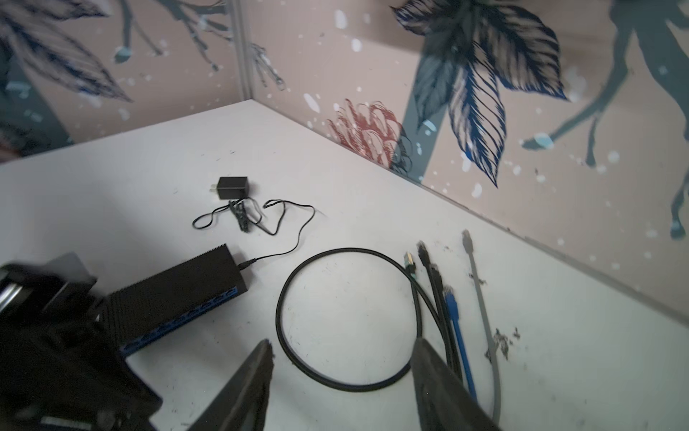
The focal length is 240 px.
Looking at the gripper, you'd find the thin power lead at pixel (299,239) off to the left in this shot.
Which way the thin power lead at pixel (299,239) moves to reach the switch at pixel (178,291), left or right in the image: left.
